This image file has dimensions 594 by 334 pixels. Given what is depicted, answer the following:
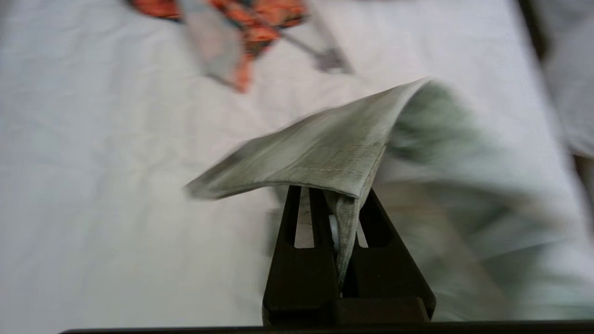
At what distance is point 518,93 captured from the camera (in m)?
0.690

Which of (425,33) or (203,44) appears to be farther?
(425,33)

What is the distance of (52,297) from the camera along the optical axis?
0.397 meters

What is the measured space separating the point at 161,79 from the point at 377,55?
1.453ft

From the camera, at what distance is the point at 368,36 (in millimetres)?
666

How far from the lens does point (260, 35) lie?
0.594 m

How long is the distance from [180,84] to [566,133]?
3.883ft

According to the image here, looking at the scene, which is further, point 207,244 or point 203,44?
point 203,44

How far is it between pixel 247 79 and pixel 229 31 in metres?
0.098

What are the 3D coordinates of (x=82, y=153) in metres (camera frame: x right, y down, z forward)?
(-0.335, -0.029, 0.466)

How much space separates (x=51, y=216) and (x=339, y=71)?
0.555m

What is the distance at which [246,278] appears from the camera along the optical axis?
17.90 inches

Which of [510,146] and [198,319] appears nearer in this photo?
[198,319]

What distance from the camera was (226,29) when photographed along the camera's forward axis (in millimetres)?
567

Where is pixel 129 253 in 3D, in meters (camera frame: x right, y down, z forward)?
(-0.243, 0.120, 0.434)

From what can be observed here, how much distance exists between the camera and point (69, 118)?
48.0 centimetres

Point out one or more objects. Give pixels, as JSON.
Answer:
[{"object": "shirt", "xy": [324, 152]}]

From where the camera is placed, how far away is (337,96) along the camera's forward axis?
1.969 feet
